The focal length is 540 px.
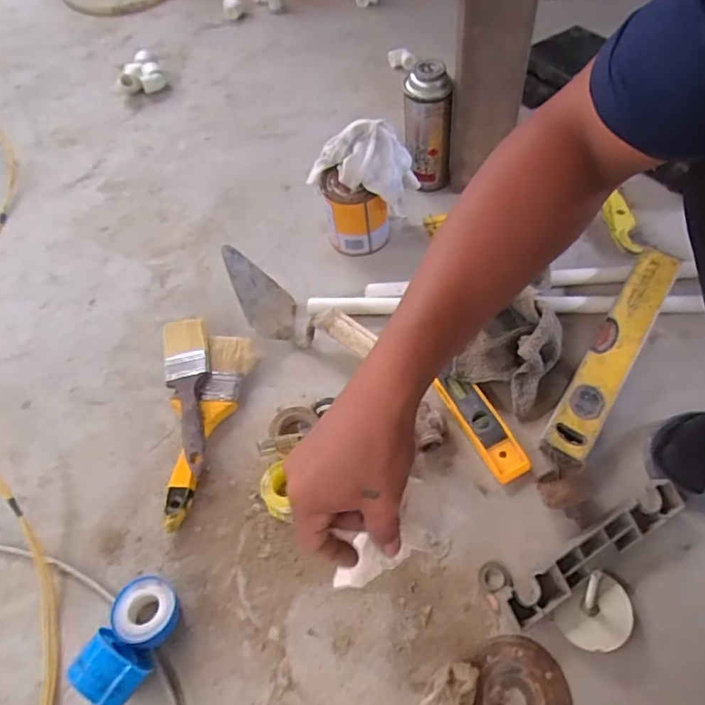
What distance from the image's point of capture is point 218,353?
0.659 meters

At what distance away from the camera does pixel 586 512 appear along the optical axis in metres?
0.511

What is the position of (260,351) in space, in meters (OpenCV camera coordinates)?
(-0.108, -0.004, 0.660)

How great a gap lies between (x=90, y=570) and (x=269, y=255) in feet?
1.390

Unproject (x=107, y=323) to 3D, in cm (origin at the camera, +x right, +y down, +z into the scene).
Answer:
(-31.2, -4.1, 73.0)

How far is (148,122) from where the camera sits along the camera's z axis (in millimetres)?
1017

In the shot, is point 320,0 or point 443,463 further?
point 320,0

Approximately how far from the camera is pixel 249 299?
26.20 inches

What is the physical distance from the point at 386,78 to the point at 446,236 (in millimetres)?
767

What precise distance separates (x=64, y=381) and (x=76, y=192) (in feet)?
1.296

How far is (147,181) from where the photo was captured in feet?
2.965

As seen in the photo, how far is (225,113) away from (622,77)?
0.883 m

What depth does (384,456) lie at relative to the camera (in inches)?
14.07

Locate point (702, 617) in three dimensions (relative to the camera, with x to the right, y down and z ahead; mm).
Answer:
(314, 235, 480)

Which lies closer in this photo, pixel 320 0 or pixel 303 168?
pixel 303 168

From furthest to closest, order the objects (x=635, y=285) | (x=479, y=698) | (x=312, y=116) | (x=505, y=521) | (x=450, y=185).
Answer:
(x=312, y=116) > (x=450, y=185) > (x=635, y=285) > (x=505, y=521) > (x=479, y=698)

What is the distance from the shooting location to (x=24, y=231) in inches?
34.28

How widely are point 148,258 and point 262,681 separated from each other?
0.557 m

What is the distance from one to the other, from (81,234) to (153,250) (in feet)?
0.420

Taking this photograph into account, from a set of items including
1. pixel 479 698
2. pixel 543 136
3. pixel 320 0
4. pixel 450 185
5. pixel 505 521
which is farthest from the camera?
pixel 320 0

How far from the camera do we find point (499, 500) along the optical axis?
0.547 metres

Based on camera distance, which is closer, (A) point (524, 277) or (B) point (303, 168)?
(A) point (524, 277)

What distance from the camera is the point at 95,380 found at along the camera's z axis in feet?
2.257
